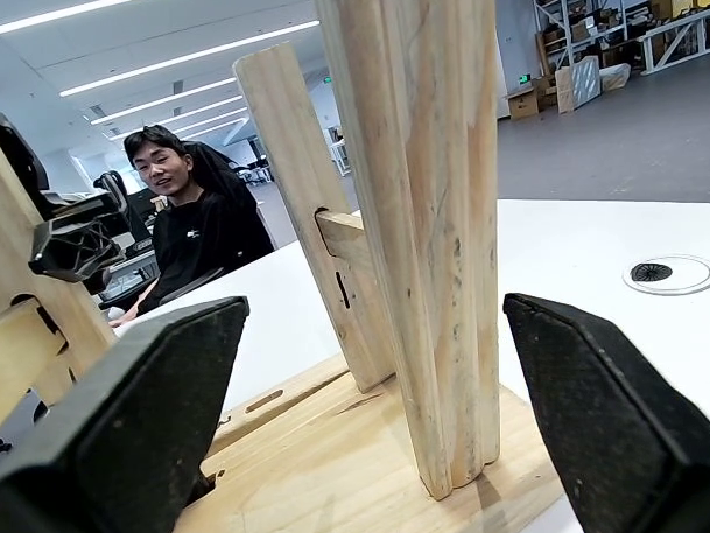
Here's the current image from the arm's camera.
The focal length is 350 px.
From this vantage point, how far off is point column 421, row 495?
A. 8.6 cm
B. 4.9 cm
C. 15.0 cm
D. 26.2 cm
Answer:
C.
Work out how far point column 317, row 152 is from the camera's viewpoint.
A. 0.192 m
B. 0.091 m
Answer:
A.
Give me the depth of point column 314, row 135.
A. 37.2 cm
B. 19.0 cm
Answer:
B.
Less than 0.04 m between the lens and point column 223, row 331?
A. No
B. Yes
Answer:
A.
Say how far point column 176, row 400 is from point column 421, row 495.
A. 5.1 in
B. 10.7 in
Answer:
A.
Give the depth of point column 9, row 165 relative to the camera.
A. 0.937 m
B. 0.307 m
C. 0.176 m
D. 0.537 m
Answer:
C.
